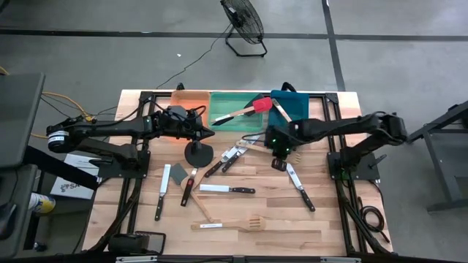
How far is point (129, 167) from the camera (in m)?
0.944
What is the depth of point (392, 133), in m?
0.675
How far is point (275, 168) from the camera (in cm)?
86.0
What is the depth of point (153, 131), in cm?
76.1
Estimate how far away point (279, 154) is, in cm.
88.6
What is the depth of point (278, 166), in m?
0.849
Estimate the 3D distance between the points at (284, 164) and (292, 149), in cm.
6.5
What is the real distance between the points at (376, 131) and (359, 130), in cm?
4.3
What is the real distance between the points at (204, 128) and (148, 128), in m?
0.212
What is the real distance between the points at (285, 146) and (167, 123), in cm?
41.6
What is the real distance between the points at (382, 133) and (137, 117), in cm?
74.5
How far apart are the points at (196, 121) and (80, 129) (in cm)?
33.9
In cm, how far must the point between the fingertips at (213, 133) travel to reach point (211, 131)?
1.5
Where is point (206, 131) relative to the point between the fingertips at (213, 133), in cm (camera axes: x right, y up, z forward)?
-2.5, 0.6, -2.9
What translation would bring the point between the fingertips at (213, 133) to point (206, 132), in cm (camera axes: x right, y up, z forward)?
-2.5, 0.3, -3.1
